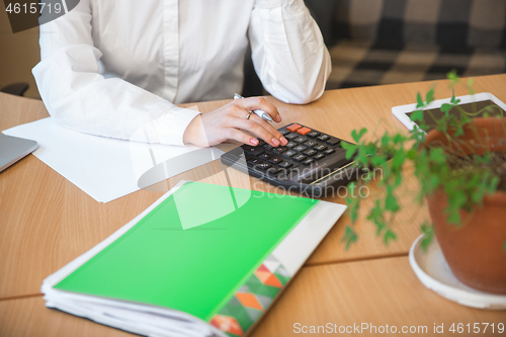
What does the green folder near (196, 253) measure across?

~174 mm

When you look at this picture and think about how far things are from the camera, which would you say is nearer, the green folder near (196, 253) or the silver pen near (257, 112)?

the green folder

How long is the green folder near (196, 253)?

~313 mm

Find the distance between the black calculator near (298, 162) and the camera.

~836 mm

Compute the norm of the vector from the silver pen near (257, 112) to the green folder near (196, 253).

~319 mm

